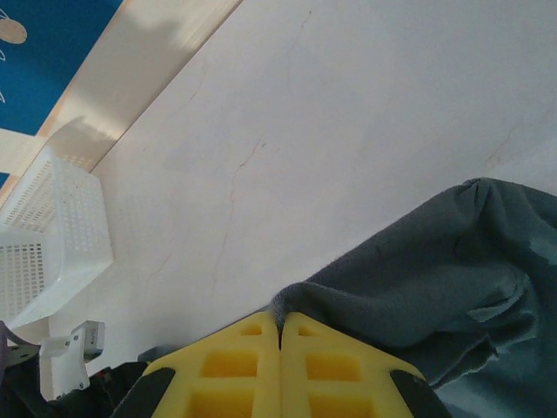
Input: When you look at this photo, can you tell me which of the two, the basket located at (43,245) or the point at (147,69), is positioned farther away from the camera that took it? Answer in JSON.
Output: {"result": "basket located at (43,245)"}
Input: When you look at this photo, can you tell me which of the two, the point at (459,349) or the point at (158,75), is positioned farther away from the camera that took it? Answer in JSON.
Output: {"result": "point at (158,75)"}
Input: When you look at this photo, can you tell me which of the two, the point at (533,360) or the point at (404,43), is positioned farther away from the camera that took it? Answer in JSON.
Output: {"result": "point at (404,43)"}
